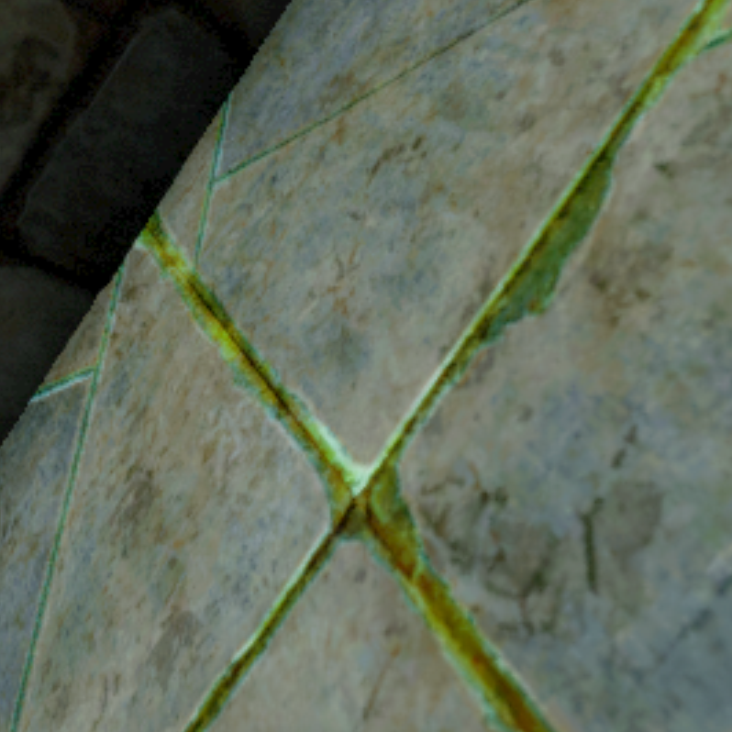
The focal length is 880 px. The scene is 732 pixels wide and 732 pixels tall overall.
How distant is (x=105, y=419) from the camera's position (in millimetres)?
1170

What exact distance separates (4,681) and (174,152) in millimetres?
758

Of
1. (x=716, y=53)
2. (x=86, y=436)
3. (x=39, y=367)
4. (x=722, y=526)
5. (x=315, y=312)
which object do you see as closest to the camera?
(x=722, y=526)

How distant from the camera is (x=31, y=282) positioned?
1.29 m

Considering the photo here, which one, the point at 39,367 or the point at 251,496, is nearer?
the point at 251,496

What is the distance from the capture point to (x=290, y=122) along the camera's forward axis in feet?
3.79

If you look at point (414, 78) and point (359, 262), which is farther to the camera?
point (414, 78)

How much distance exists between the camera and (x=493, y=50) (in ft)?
3.01

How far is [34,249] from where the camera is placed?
4.15ft

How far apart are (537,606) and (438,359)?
0.25 metres

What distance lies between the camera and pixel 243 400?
972 millimetres

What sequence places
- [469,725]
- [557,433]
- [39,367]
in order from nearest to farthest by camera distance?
[469,725]
[557,433]
[39,367]

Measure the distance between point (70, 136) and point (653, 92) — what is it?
0.83 m

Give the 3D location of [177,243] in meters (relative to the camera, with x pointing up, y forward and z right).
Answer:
(0.17, 1.24, -0.26)

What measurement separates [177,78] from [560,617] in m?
0.97

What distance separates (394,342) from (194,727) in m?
0.40

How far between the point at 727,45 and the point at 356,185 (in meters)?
0.42

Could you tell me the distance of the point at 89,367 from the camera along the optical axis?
4.16 feet

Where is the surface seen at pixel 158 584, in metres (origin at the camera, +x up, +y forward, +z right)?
(-0.23, 0.94, -0.22)

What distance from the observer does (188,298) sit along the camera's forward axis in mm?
1150

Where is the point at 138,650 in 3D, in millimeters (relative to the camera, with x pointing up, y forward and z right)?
(-298, 917, -237)

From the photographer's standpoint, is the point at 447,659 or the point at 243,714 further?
the point at 243,714

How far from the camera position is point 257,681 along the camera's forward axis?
781 mm
